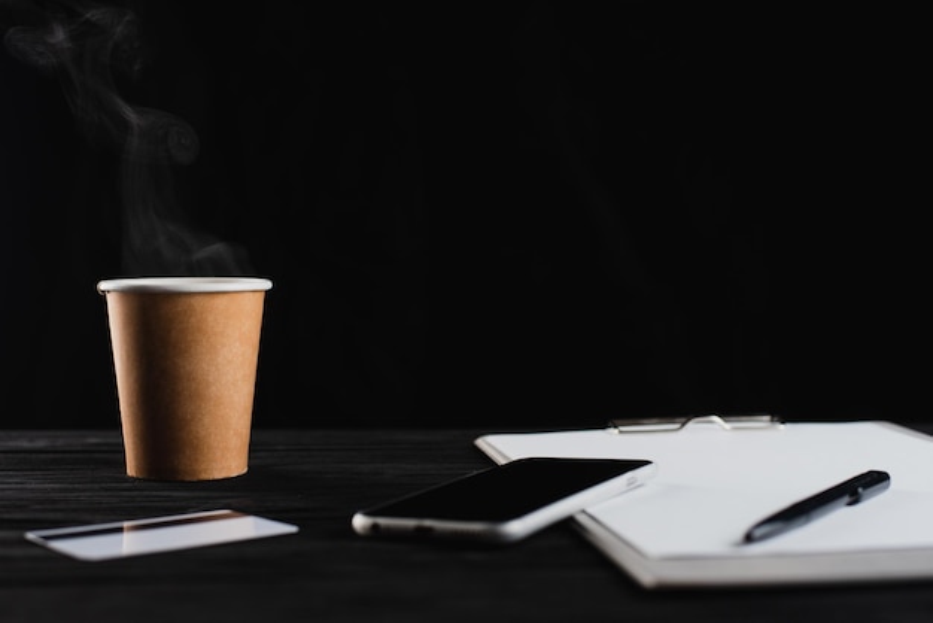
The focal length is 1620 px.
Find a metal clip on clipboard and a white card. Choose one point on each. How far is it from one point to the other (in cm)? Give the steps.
Metal clip on clipboard: at (698, 422), depth ~ 87.4 cm
White card: at (157, 534), depth ~ 61.9 cm
Difference across the image ~ 24.4 cm
Depth difference = 87.4 - 61.9 = 25.5 cm
Total distance = sqrt(difference across the image**2 + depth difference**2) = sqrt(24.4**2 + 25.5**2) = 35.3 cm
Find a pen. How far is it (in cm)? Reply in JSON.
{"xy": [821, 504], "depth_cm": 61.3}
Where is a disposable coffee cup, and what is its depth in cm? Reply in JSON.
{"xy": [185, 371], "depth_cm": 73.3}
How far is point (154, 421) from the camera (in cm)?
73.4
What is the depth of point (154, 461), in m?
0.734
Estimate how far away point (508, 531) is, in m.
0.594
